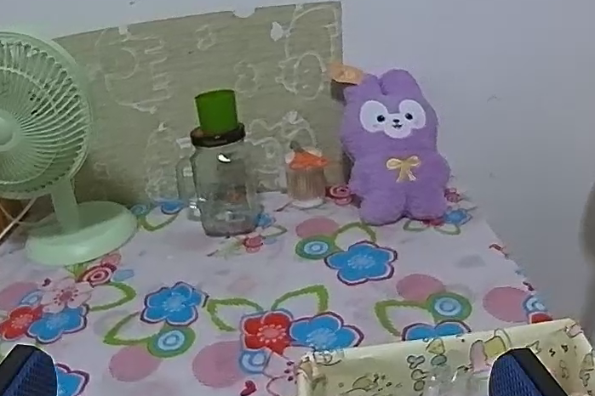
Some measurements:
**If the purple plush rabbit and the green fan got mixed up and traded places, where would the green fan sit relative to the purple plush rabbit afterward, right or left?**
right

**Relative to the purple plush rabbit, is the camera's pointing error a leftward one?**
yes

